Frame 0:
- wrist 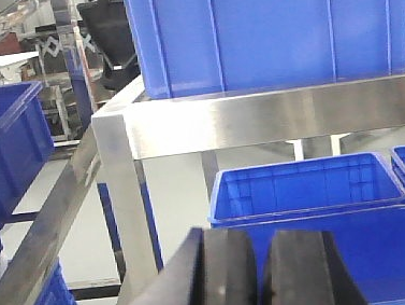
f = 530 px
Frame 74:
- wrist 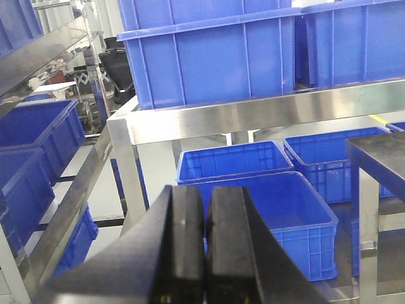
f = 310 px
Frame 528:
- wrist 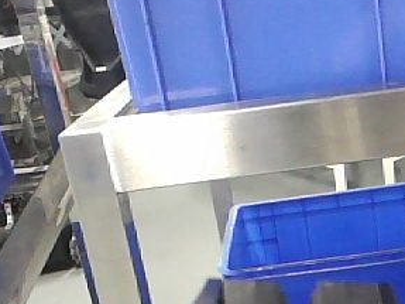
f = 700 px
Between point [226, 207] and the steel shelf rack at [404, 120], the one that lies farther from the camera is point [226, 207].
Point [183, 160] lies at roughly 0.607 m from the camera.
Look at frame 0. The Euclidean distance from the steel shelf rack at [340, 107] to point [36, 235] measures 0.616 m.
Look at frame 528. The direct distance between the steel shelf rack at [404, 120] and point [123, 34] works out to 0.265 m.
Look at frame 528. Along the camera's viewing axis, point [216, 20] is 0.629 m out.
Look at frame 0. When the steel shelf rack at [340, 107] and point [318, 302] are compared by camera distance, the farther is the steel shelf rack at [340, 107].
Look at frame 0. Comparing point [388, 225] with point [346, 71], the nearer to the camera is point [346, 71].
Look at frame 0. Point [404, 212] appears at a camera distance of 1.028 m.
